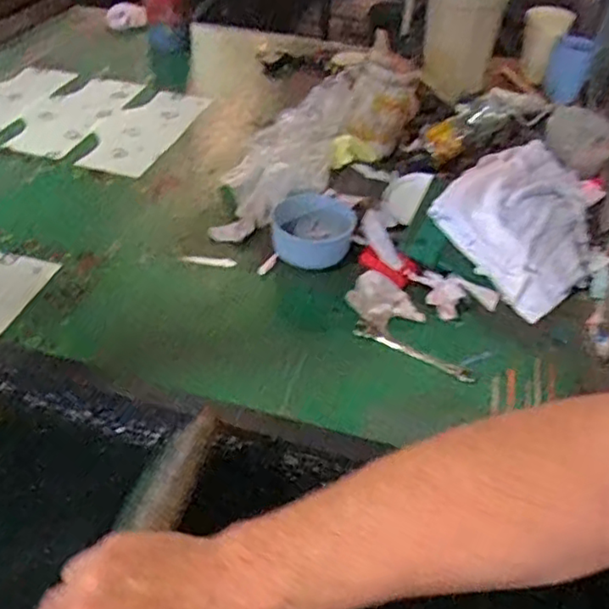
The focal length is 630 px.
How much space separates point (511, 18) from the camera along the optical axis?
1.23 meters

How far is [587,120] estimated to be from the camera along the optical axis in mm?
1056

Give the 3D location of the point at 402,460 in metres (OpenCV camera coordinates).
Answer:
(0.059, 0.093, 0.379)

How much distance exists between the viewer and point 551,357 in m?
0.74

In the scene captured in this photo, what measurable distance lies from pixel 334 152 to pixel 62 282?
0.46m

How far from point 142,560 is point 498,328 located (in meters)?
0.51

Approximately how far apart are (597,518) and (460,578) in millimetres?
84

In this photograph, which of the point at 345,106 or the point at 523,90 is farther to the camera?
the point at 523,90

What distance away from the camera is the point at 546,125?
1.03 m

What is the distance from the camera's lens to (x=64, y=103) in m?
1.15

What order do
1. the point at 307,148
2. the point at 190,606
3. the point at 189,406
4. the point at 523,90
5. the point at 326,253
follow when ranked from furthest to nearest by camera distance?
the point at 523,90
the point at 307,148
the point at 326,253
the point at 189,406
the point at 190,606

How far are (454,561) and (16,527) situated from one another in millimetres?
386

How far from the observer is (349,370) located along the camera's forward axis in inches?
28.36

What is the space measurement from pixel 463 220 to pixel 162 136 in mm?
547

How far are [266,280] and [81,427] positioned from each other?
0.29 meters

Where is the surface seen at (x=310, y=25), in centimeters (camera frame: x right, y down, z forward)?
(2.1, -104.1, 235.5)

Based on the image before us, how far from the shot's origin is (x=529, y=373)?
714 mm

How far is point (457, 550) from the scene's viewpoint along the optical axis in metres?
0.35

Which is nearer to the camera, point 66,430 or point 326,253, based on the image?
point 66,430

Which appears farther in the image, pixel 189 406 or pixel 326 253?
pixel 326 253

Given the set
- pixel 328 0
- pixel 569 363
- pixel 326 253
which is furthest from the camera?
pixel 328 0

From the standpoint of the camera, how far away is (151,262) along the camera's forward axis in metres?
0.84

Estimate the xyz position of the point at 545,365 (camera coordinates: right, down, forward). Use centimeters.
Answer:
(27.8, 7.0, 72.9)
